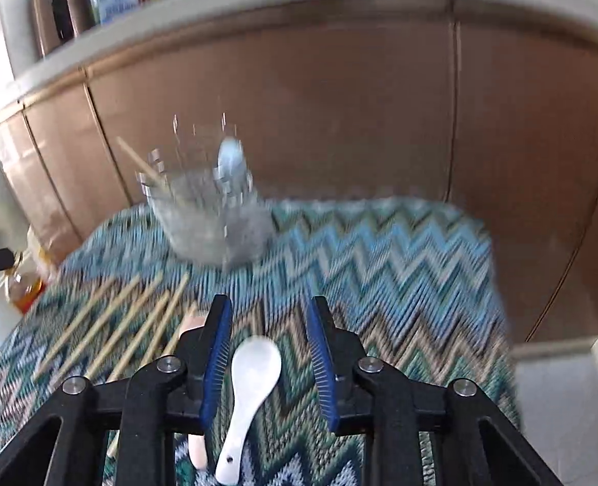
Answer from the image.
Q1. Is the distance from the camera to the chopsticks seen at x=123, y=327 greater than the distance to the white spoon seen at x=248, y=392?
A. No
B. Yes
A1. B. Yes

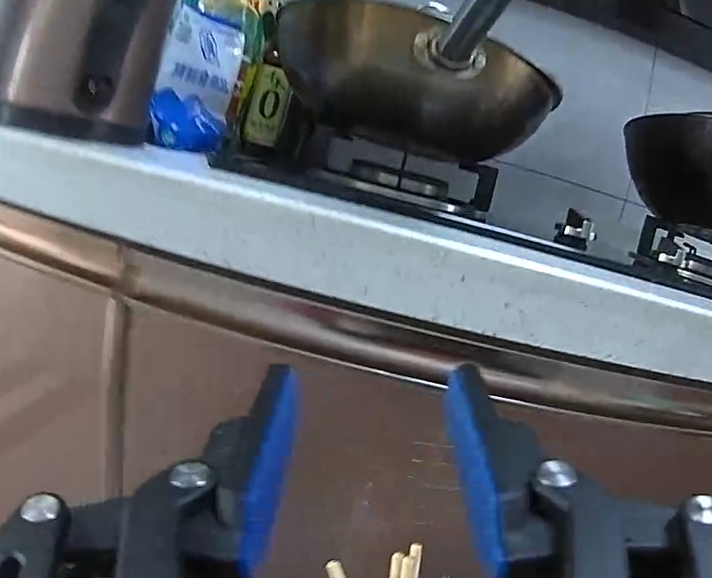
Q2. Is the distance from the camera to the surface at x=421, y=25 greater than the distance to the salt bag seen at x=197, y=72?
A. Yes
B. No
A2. B. No

